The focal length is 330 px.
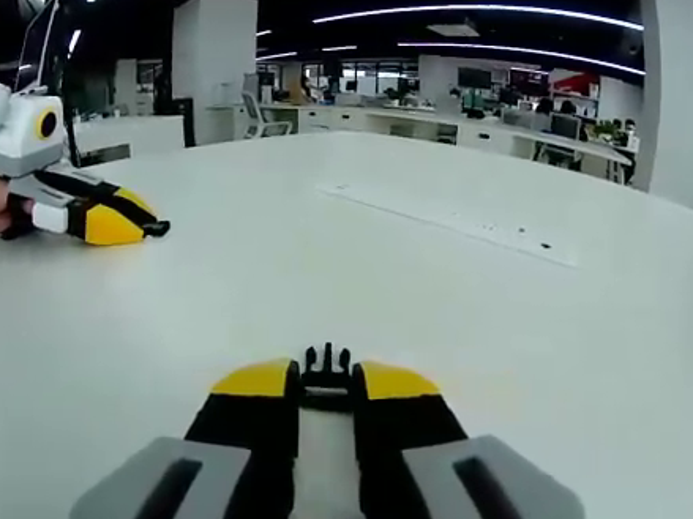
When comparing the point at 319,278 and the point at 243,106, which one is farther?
the point at 243,106

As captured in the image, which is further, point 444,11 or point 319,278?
point 444,11

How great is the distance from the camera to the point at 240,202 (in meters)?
0.320

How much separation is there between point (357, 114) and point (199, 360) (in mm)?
2784

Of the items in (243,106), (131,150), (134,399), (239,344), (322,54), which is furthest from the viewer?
(322,54)

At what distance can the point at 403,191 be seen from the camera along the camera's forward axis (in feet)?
1.239

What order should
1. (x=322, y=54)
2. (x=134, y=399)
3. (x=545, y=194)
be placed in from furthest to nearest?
(x=322, y=54)
(x=545, y=194)
(x=134, y=399)

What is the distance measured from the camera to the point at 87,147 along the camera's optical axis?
142.4 centimetres

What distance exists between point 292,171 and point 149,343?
0.357 meters

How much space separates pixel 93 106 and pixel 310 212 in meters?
5.719

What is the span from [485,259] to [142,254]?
0.249 metres

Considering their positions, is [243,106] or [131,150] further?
[243,106]

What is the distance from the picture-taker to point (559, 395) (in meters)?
0.114

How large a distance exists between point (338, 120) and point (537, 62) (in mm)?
4188

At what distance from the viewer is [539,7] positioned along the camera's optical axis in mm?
2846

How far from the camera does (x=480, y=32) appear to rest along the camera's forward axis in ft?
13.963

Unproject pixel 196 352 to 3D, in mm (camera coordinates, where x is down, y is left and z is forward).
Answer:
(43, 66, 135)

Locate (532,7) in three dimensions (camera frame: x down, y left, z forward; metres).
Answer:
(-3.184, -2.550, 2.898)

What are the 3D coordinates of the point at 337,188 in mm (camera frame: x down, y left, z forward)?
(-82, 11, 378)

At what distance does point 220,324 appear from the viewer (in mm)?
154

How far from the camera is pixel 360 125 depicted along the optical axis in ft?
8.642

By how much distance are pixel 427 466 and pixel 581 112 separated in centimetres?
598.7

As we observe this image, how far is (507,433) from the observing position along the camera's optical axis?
10.2cm
